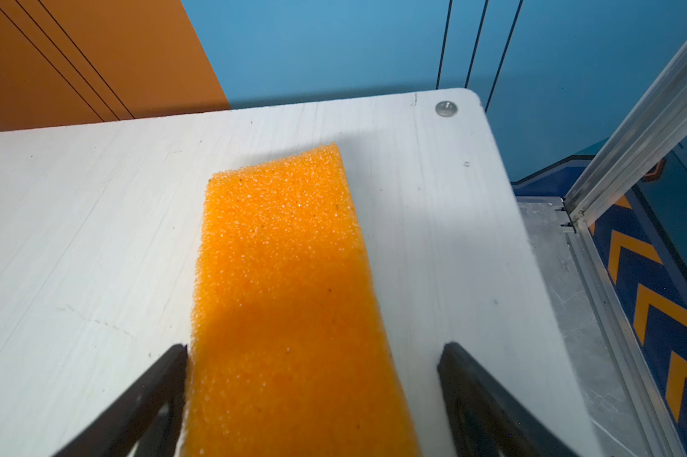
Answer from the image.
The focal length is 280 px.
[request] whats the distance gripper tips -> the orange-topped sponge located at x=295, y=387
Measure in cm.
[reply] around 1.1 centimetres
